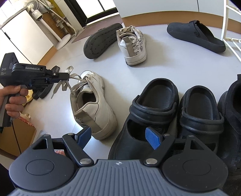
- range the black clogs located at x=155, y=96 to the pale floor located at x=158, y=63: 18.0 centimeters
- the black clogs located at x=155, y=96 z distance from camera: 25.8 centimeters
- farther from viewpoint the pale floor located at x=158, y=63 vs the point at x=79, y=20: The point at x=79, y=20
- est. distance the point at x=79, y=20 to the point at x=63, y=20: 21.0 centimeters
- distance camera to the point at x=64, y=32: 116.6 centimeters
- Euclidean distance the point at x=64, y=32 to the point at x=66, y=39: 22.3 centimeters
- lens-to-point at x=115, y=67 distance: 45.1 centimeters
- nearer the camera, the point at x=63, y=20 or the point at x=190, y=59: The point at x=190, y=59
